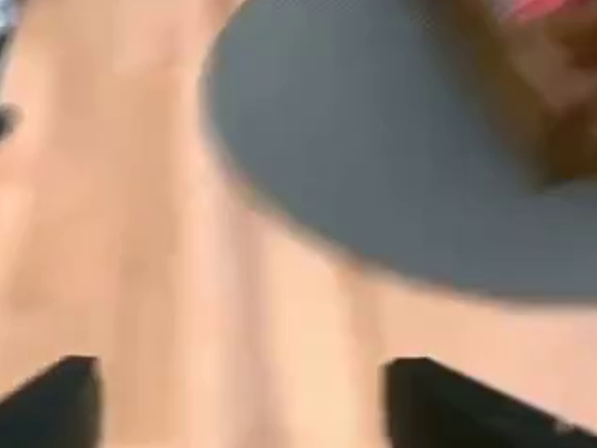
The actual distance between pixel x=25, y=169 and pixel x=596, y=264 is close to 31.7 cm.
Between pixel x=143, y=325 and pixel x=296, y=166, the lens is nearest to pixel x=143, y=325.
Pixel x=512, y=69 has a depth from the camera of 36.4 cm.
